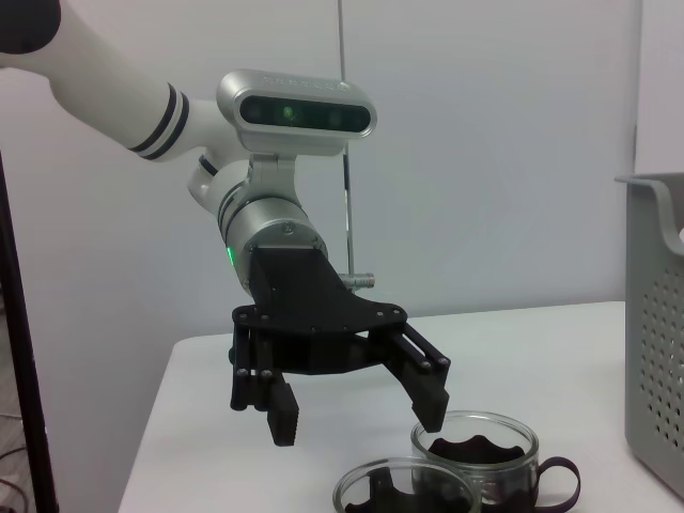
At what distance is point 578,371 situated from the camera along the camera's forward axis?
62.2 centimetres

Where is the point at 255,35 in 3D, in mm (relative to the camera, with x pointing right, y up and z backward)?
(-113, 272, -793)

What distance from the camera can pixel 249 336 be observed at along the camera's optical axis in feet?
1.146

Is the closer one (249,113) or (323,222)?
(249,113)

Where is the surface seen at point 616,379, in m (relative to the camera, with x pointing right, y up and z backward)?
(0.244, -0.111, -0.597)

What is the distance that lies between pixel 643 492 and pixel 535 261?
18.57 inches

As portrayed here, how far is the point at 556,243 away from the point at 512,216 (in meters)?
0.070

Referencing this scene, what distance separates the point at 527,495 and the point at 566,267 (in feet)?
1.738

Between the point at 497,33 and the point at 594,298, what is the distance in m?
0.370

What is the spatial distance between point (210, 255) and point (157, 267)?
0.066 meters

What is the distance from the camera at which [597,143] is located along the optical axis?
0.841m

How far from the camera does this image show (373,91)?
816 mm

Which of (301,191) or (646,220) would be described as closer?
(646,220)

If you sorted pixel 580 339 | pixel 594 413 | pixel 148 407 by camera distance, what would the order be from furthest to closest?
pixel 148 407
pixel 580 339
pixel 594 413

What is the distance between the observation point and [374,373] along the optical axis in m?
0.642

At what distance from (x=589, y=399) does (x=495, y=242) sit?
1.089 feet

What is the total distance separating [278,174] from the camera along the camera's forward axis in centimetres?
45.4

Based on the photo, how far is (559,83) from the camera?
82.4 centimetres

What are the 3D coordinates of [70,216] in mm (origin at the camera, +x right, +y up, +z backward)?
(-339, 51, -795)

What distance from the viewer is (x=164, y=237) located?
2.678ft

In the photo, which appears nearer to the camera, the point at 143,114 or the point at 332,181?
the point at 143,114

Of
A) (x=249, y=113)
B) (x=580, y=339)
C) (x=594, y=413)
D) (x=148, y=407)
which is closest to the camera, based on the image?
(x=249, y=113)

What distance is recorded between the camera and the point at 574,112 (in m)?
0.832
